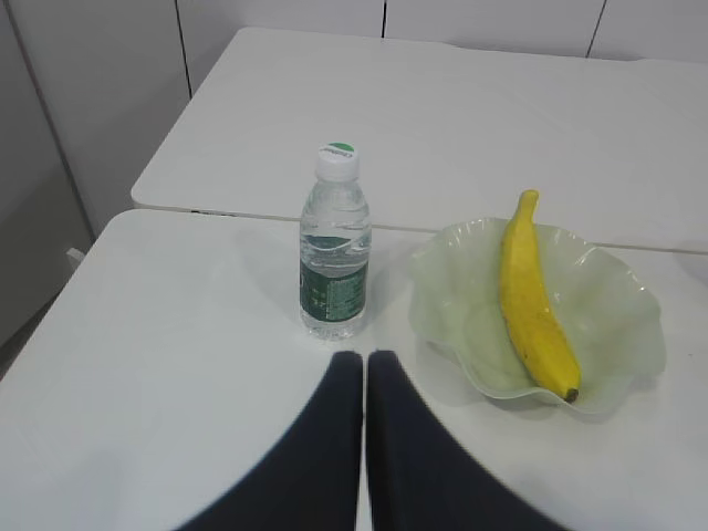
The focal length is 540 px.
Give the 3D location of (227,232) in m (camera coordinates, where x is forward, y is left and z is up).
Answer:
(0.586, 0.137, 0.015)

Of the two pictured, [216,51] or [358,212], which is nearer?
[358,212]

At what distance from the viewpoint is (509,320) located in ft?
1.578

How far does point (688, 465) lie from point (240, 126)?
0.642 meters

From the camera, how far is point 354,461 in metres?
0.078

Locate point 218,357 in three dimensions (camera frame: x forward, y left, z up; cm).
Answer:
(45.8, 11.5, -9.3)

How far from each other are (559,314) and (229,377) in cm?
30.4

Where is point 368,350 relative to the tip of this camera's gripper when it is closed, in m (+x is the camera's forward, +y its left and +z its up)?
(0.352, -0.010, -0.058)

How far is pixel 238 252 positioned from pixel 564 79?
70.0 centimetres

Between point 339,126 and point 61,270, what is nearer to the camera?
point 339,126

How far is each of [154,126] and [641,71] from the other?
39.38 inches

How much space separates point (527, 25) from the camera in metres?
1.029

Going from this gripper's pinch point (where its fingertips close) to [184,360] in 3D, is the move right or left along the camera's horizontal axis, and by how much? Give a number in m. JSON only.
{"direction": "left", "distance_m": 0.145}

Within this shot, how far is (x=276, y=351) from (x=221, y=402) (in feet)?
0.205

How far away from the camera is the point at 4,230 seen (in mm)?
1178

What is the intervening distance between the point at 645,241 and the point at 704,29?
64.3 centimetres

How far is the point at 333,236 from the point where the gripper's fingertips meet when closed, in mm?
290

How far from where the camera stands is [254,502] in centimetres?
6.6

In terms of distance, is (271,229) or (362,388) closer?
(362,388)

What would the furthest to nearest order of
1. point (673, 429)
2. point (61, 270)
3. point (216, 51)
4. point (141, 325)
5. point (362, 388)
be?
point (61, 270) → point (216, 51) → point (141, 325) → point (673, 429) → point (362, 388)

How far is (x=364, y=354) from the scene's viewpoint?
467 mm

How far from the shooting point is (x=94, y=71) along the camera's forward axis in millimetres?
1150

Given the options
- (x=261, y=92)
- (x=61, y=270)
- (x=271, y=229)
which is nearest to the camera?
(x=271, y=229)

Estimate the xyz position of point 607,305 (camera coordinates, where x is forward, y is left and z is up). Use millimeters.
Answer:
(488, -225, -52)

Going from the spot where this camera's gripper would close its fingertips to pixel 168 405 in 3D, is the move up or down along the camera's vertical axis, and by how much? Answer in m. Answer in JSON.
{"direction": "down", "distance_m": 0.090}

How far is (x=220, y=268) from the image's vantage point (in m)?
0.543

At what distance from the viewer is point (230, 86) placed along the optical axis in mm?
867
